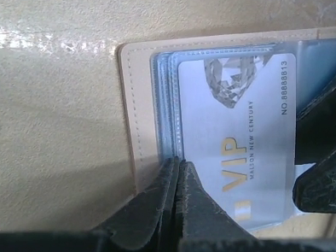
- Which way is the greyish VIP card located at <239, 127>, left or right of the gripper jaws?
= right
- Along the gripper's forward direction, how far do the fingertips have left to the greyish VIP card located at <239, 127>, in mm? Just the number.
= 15
